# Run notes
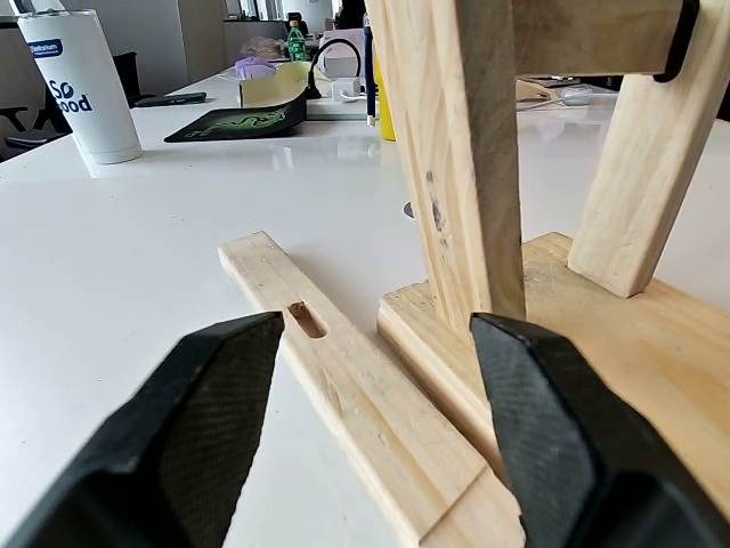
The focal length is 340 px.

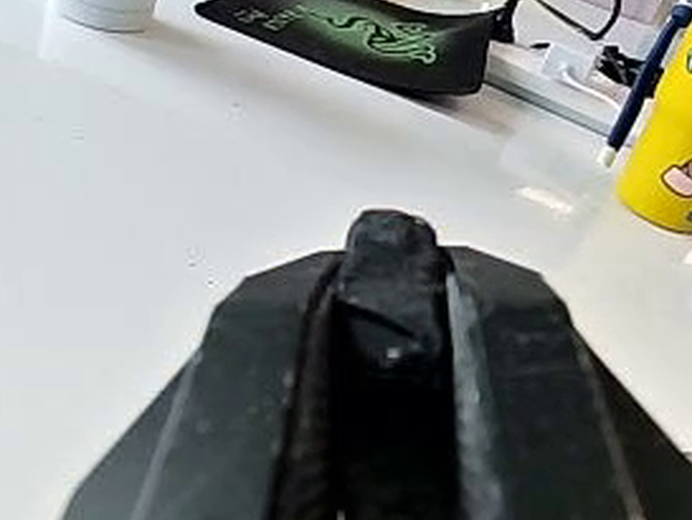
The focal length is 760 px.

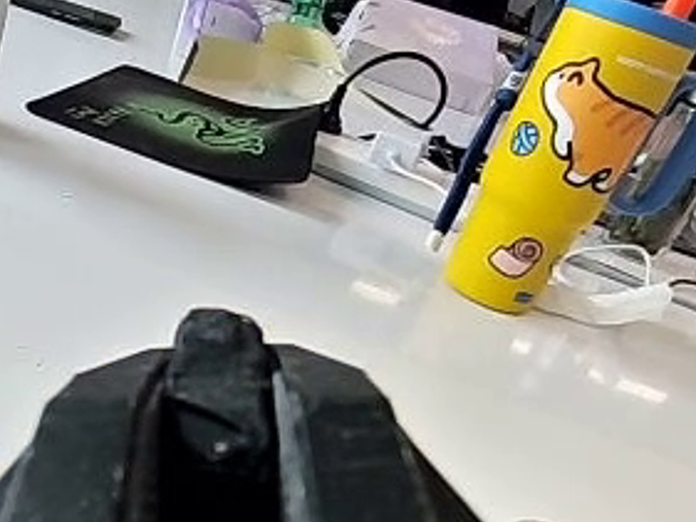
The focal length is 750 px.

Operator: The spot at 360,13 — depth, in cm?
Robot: 133
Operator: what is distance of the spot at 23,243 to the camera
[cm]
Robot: 38
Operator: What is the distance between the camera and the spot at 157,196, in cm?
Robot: 51
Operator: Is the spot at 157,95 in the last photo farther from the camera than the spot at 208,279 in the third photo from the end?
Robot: Yes
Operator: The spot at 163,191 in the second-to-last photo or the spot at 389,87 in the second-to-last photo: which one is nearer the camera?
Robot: spot at 163,191 in the second-to-last photo
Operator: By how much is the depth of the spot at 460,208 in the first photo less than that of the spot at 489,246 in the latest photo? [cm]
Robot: 44
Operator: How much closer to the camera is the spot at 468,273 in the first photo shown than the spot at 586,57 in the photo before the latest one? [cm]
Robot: 51
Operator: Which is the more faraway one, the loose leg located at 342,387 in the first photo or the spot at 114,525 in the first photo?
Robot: loose leg located at 342,387 in the first photo
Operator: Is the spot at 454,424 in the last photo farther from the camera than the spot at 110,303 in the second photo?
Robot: Yes
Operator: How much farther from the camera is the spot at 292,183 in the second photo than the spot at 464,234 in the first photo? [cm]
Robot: 30
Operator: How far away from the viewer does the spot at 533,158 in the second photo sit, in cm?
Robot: 56
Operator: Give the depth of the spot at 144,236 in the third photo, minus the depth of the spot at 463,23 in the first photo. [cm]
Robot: 36
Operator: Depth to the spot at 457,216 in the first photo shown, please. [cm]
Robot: 11
